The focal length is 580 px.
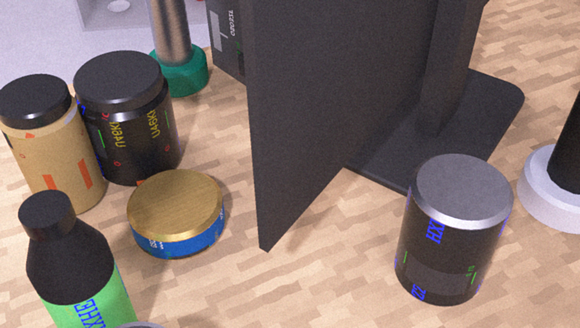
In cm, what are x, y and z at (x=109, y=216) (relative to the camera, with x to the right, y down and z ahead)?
(-17.0, 4.9, 54.6)

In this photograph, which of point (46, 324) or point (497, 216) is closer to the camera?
point (497, 216)

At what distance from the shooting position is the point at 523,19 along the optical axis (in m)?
0.779

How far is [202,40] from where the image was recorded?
7.480 feet

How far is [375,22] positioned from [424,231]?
15.4 centimetres

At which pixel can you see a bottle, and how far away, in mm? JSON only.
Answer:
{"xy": [72, 265], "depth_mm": 355}

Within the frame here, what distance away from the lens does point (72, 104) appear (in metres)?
0.492

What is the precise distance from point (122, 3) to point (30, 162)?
212.8 centimetres

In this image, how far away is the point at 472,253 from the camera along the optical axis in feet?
1.373

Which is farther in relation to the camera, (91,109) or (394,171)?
(394,171)

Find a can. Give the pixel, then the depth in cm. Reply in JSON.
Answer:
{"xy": [176, 214], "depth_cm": 50.2}

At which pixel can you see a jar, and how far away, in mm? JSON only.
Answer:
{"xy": [128, 115], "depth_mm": 507}

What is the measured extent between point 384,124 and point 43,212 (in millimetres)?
377

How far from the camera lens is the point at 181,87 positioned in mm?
656

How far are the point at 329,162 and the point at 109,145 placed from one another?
0.211m

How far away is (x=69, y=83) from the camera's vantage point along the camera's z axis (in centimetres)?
209.7

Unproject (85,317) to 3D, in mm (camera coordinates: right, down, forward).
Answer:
(-135, 102, 384)

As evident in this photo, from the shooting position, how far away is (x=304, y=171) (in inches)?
16.29

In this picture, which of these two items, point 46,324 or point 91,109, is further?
point 91,109

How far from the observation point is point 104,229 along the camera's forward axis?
53.5 centimetres
